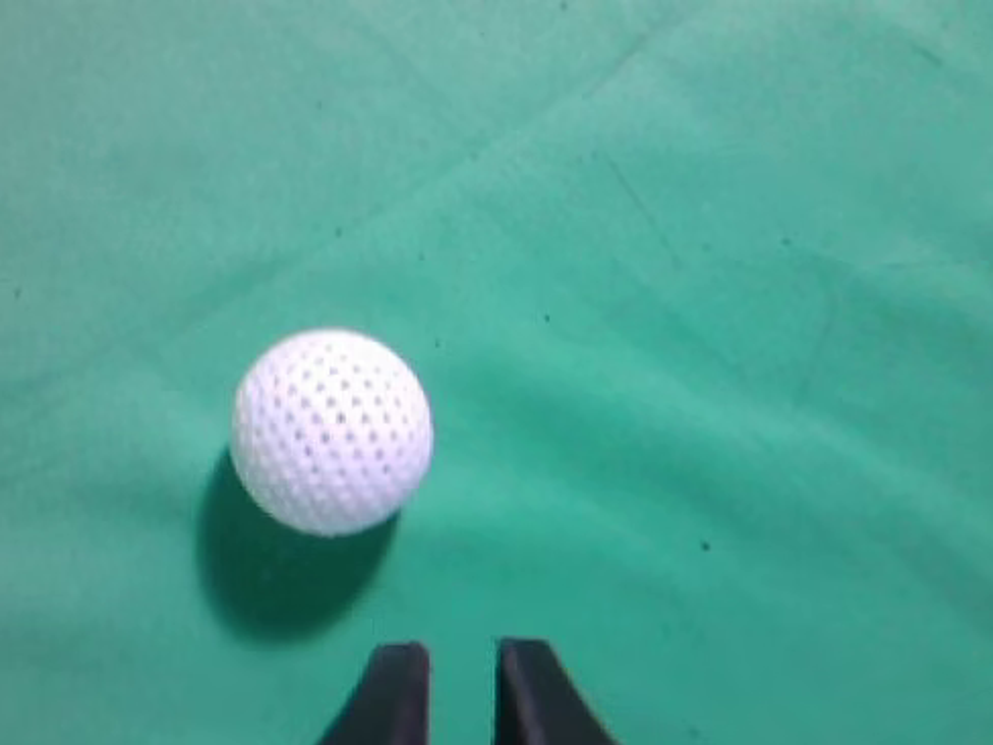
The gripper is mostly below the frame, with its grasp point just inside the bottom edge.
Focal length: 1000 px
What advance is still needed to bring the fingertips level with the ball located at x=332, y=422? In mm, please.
71 mm

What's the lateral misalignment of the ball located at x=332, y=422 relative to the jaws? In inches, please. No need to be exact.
1 in left

